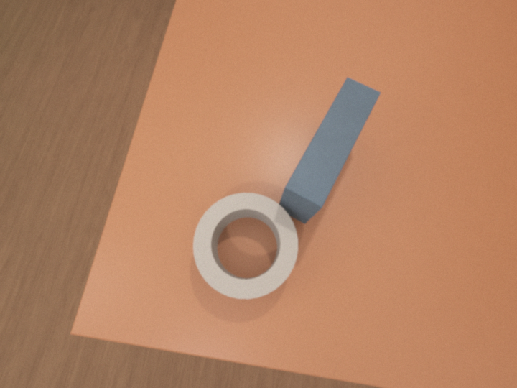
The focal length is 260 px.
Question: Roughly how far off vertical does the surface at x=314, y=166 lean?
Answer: approx. 90 deg

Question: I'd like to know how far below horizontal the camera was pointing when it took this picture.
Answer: approx. 74 deg

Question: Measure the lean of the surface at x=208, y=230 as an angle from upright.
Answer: approx. 89 deg

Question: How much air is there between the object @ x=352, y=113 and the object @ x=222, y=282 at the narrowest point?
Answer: approx. 0.5 cm

